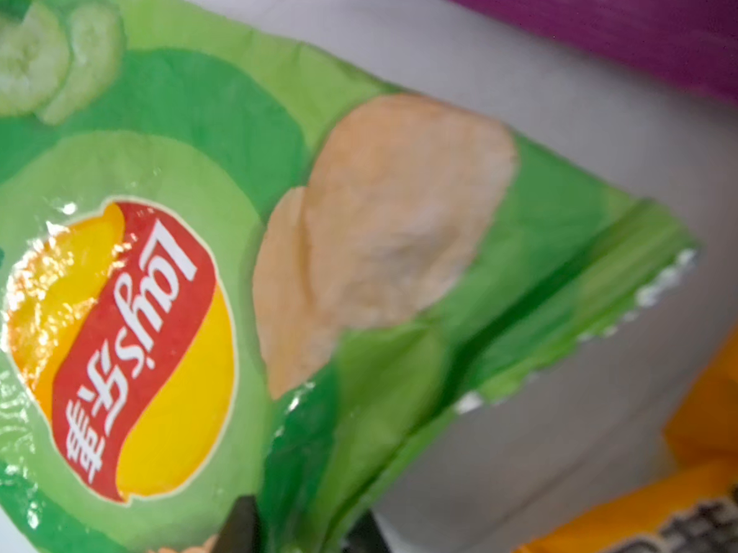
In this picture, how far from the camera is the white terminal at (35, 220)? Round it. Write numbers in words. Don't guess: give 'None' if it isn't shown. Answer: None
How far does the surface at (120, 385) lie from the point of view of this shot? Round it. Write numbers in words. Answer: eleven centimetres
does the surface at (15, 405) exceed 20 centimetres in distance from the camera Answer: no
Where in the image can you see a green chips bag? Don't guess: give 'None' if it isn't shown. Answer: (129, 289)
